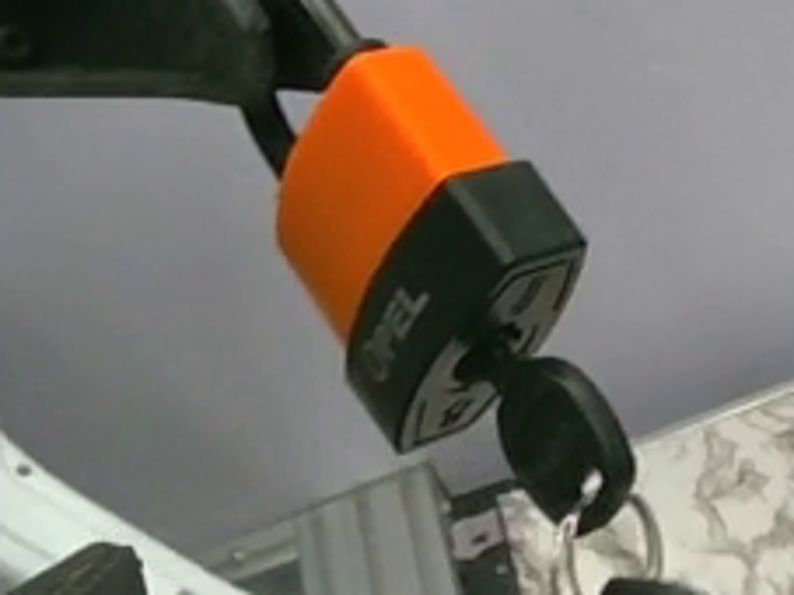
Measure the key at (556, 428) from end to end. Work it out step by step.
Actual size ≈ 2.5 cm
Edges: (522, 359), (603, 522)
Size in pixels = √((603 - 522)² + (522 - 359)²) = 182 px
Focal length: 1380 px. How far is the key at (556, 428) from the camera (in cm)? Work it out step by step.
Depth = focal length × actual size / size in pixels = 1380 × 2.5 / 182 = 19.0 cm
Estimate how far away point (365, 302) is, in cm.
19.3
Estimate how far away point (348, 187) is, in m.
0.19
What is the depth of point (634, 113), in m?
0.76
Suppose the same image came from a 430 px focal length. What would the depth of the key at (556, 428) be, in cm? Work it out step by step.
Depth = focal length × actual size / size in pixels = 430 × 2.5 / 182 = 5.9 cm
